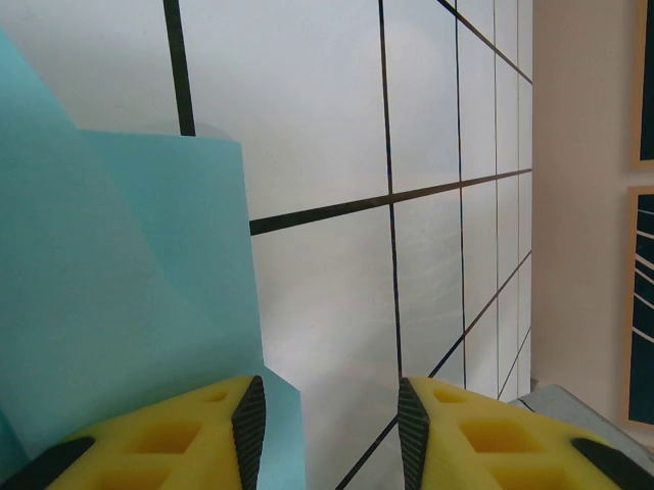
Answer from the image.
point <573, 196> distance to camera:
51.7 centimetres.
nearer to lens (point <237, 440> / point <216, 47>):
Point <237, 440>.
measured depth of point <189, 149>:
9.0 centimetres.
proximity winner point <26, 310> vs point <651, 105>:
Point <26, 310>.
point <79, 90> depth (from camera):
7.1 centimetres.
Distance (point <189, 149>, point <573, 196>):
55.5 centimetres.
